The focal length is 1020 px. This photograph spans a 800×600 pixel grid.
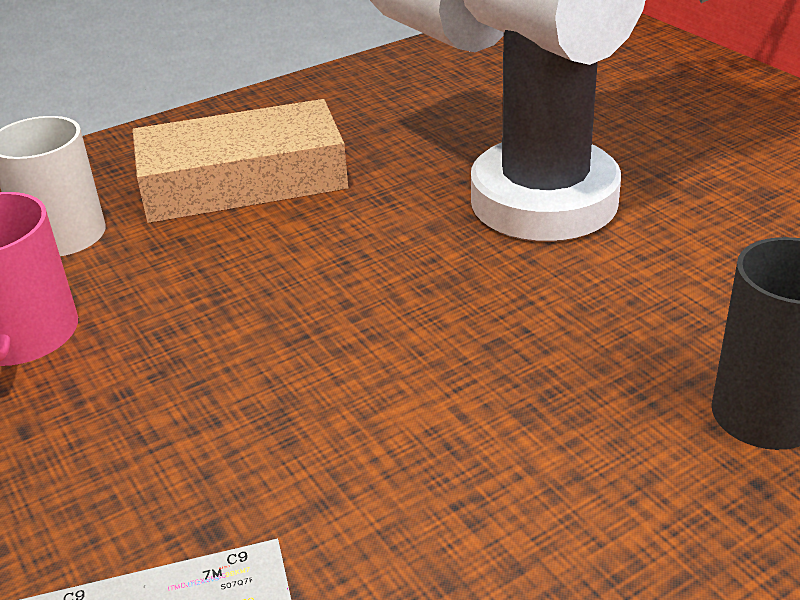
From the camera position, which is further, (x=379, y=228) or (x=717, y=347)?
(x=379, y=228)

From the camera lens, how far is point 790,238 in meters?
0.608

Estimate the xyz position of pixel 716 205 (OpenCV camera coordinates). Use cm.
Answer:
(26.3, -7.8, 84.7)

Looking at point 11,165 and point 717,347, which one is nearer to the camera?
point 717,347

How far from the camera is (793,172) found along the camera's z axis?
88.3 cm

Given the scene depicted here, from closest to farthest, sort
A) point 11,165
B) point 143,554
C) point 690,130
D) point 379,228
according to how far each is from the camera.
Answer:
point 143,554 → point 11,165 → point 379,228 → point 690,130

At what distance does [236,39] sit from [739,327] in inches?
100.55

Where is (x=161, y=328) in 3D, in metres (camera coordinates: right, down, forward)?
(-0.175, 0.021, 0.750)

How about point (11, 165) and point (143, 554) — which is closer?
point (143, 554)

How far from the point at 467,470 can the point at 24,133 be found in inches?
18.72

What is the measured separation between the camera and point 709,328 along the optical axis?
0.719 metres

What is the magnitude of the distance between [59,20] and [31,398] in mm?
2719

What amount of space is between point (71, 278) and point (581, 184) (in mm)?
413

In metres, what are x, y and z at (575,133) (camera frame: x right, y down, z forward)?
(0.136, -0.129, 0.788)

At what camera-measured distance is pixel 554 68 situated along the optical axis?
750 mm

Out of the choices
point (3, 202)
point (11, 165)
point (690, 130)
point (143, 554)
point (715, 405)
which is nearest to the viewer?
point (143, 554)

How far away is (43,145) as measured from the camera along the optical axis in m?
0.849

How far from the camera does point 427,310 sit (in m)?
0.752

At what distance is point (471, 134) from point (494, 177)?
5.80 inches

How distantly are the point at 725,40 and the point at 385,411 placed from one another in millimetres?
660

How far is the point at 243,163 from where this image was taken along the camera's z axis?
33.79 inches

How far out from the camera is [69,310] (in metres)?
0.743

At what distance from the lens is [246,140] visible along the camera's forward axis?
0.882m
